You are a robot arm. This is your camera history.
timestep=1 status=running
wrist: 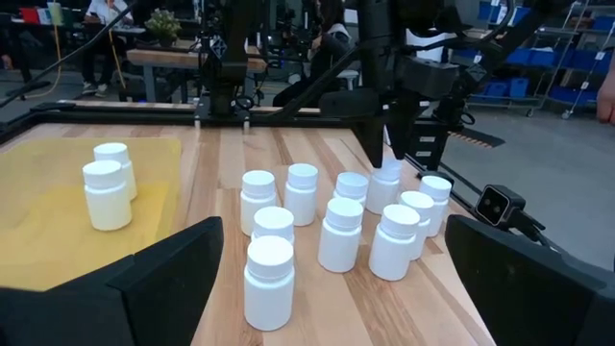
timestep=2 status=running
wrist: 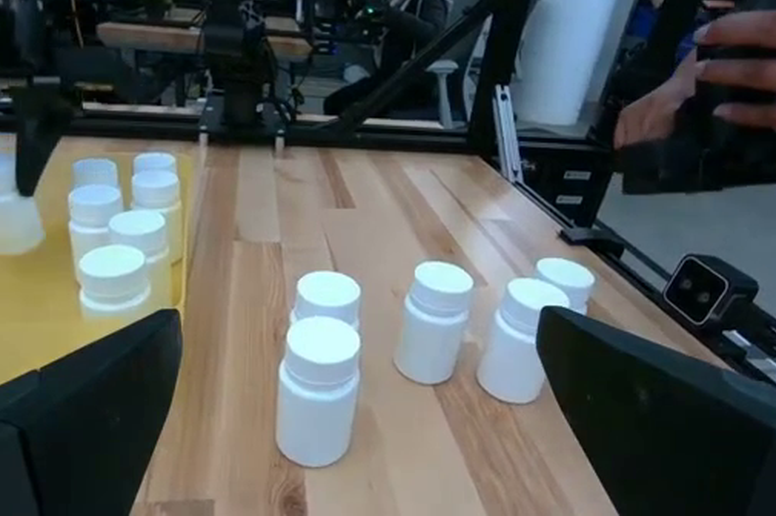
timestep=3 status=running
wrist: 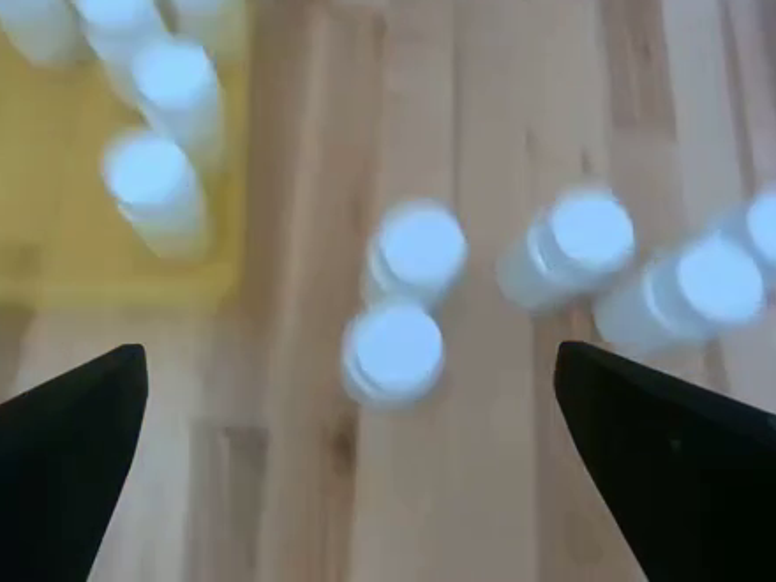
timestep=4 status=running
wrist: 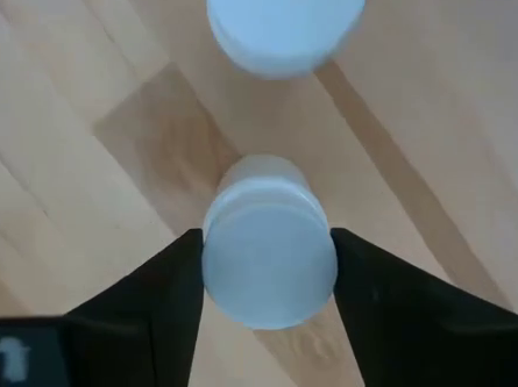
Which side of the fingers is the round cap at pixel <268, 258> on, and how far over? 0.002 meters to the left
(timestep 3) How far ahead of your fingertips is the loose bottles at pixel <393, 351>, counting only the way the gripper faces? 0.105 meters
